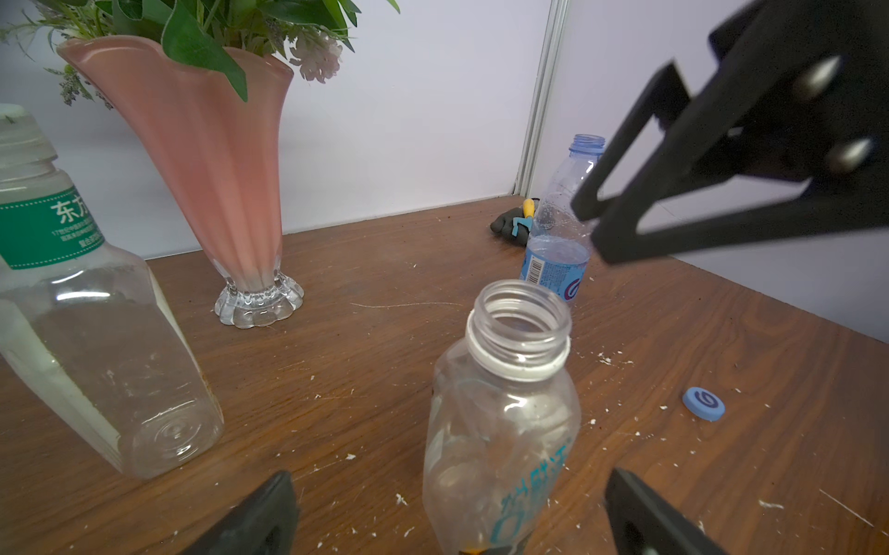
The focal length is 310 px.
1. From the camera's view, is it false that the blue cap near (699, 399) is to the left of the gripper?
Yes.
2. Do you disagree or agree: the gripper isn't to the left of the blue-labelled bottle near (560, 247) in the wrist camera image.
Disagree.
3. If air were blown at the blue cap near (699, 399) from the outside inward toward the photo's middle, which way would the blue cap near (699, 399) be pushed, left or right?
Left.
